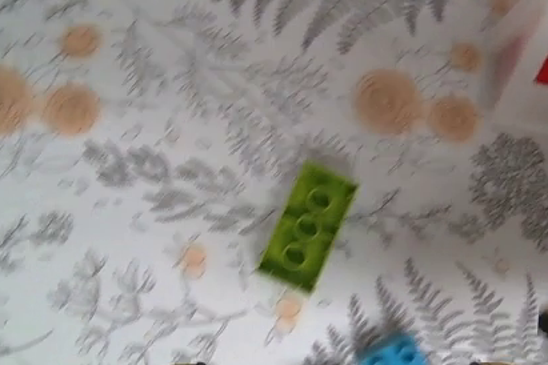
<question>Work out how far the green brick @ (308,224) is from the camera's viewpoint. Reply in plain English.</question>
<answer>The camera is separated from the green brick @ (308,224) by 27.1 cm.</answer>
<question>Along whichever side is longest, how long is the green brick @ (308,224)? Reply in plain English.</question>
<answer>At full length, the green brick @ (308,224) measures close to 6.2 cm.</answer>
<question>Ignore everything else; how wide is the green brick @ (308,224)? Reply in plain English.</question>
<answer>To fit around the green brick @ (308,224), the fingers should spread 3.0 cm.</answer>
